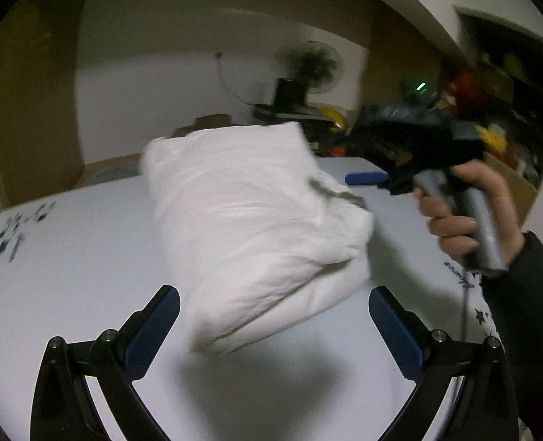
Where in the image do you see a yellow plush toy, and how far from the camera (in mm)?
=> Not visible.
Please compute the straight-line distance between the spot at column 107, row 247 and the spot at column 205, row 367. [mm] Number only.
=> 270
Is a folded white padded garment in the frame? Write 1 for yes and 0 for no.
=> 1
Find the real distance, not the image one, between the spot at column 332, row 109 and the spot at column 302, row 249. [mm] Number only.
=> 1794
